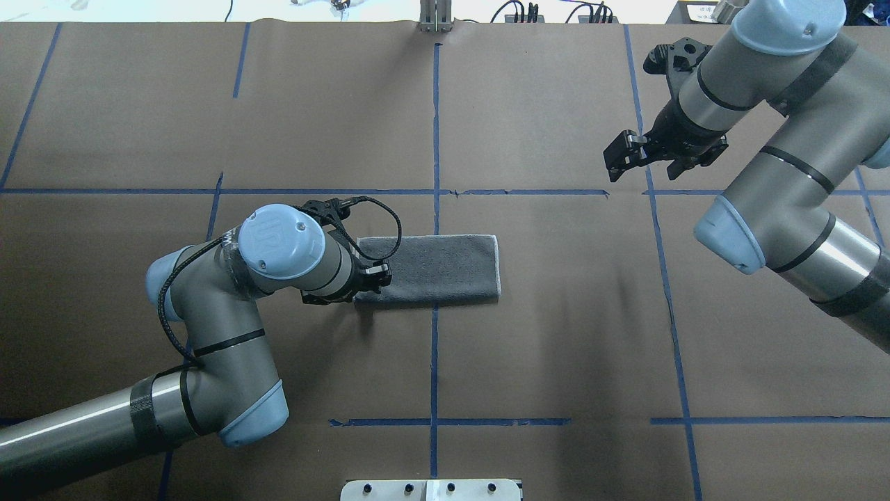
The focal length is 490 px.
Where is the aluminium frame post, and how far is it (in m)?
(435, 15), 0.991 m
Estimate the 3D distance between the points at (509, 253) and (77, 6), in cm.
123.0
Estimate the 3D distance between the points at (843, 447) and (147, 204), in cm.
123.1
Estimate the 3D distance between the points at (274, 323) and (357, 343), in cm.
14.3
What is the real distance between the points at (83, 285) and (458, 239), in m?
0.643
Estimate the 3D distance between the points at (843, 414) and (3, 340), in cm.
135.0
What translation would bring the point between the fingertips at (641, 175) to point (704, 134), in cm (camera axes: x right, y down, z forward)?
0.9, -2.2, -15.9
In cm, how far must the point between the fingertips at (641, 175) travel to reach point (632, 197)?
17.8
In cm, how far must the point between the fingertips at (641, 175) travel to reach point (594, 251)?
17.9
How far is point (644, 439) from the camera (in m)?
0.753
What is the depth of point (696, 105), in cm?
53.1
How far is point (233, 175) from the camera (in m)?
0.902
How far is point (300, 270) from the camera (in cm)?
51.0
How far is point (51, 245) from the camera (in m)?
0.853
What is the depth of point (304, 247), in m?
0.491
